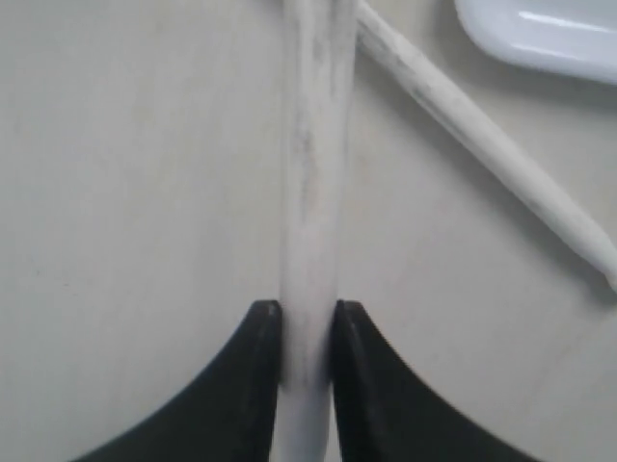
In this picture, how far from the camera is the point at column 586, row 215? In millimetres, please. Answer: The depth is 199 millimeters.
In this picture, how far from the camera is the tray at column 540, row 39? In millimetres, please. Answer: The depth is 170 millimeters.
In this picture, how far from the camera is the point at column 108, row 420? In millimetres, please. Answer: The depth is 316 millimeters.
